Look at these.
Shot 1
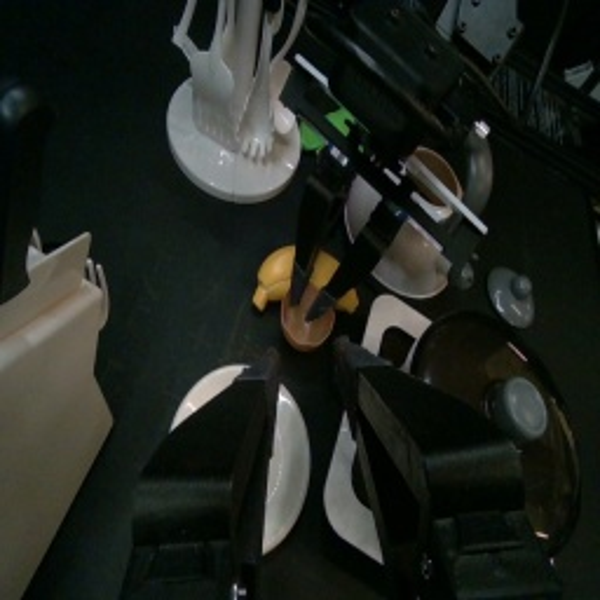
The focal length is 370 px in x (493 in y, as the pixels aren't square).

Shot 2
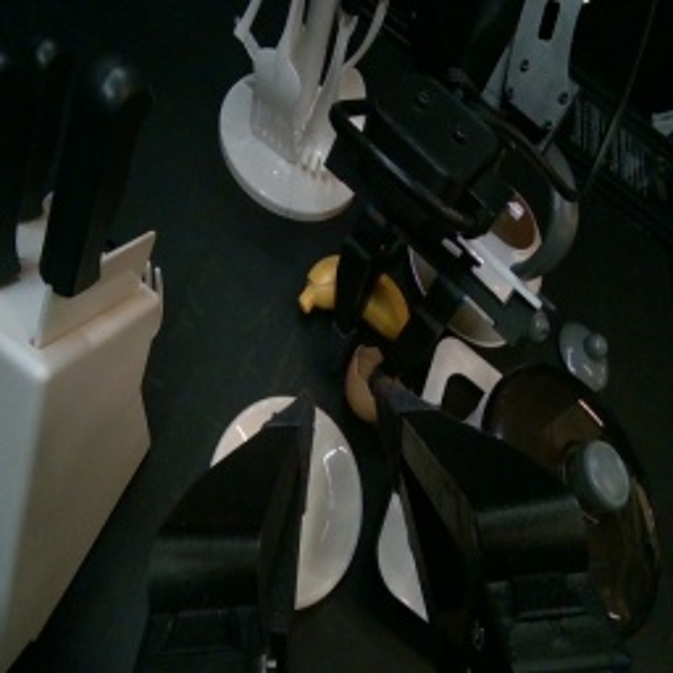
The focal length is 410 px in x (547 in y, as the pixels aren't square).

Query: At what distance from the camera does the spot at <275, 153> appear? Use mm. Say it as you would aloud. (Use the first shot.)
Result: Three hundred fifty-four millimetres.
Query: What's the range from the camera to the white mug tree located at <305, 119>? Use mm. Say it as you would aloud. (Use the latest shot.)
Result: Three hundred eighteen millimetres.
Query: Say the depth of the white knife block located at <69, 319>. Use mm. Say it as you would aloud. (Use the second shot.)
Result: One hundred thirty-two millimetres.
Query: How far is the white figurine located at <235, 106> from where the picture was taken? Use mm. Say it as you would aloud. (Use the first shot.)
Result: Three hundred three millimetres.
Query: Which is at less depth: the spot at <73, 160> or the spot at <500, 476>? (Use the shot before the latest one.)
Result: The spot at <500, 476>.
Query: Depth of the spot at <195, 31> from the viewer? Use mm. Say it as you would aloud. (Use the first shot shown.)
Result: Four hundred nine millimetres.
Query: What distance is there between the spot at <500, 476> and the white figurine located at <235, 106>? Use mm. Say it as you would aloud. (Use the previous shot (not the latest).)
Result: Two hundred ninety millimetres.
